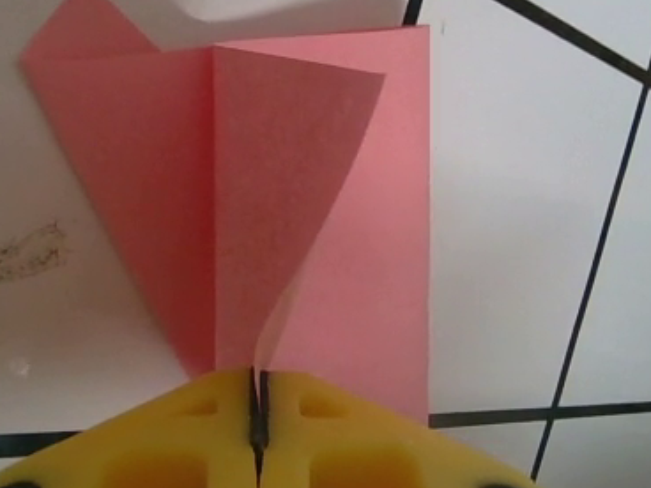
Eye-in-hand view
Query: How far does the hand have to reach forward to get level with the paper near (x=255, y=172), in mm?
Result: Close to 33 millimetres.
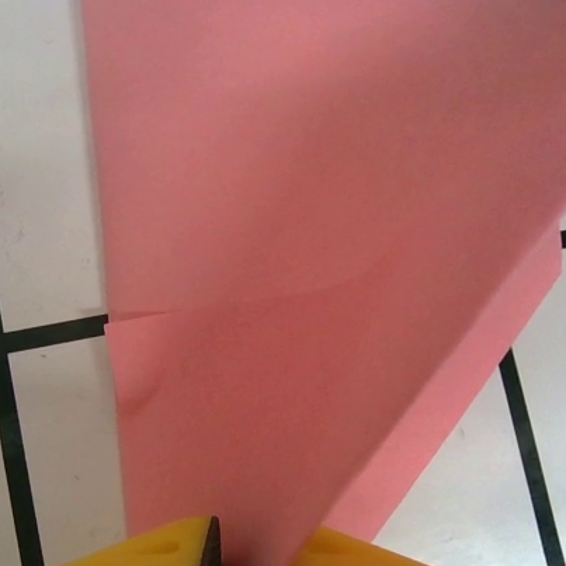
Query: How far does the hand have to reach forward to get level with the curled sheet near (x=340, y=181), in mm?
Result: Close to 48 millimetres.
